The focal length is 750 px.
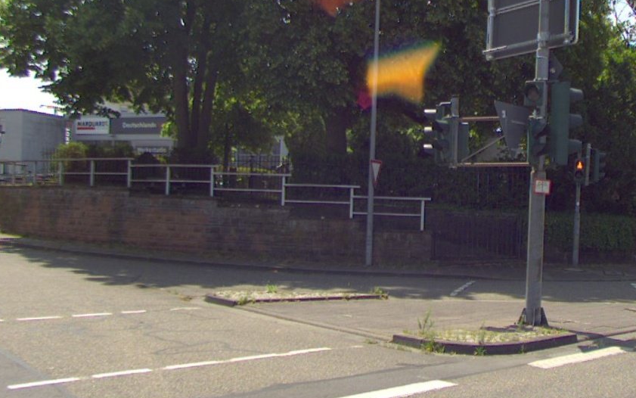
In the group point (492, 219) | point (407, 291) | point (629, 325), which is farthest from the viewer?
point (492, 219)

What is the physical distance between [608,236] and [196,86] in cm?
1637

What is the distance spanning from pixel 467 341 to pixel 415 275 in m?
10.3

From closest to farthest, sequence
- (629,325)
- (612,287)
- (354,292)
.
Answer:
1. (629,325)
2. (354,292)
3. (612,287)

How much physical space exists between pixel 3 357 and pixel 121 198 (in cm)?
1594

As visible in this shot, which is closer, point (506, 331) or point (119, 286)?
point (506, 331)

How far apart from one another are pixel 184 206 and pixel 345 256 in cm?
513

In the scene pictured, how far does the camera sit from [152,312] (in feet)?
37.6

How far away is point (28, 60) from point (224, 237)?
1284 centimetres

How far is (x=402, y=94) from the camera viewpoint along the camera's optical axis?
2313 centimetres

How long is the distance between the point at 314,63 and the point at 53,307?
11758 millimetres

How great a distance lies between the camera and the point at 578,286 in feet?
52.6

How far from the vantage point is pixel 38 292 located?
1369cm

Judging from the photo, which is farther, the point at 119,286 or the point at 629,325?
the point at 119,286

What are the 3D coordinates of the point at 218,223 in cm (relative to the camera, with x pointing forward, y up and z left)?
(2198, -69, 279)

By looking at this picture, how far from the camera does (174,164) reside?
74.9 ft

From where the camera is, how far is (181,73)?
1189 inches

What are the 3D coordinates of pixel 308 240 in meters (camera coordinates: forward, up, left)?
(21.07, -1.11, 0.21)

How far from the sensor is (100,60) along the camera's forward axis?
25225mm

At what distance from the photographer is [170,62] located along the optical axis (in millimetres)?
26442

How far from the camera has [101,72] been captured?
28072mm

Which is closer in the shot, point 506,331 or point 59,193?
point 506,331

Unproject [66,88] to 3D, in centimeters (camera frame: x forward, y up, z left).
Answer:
(2560, 344, 812)
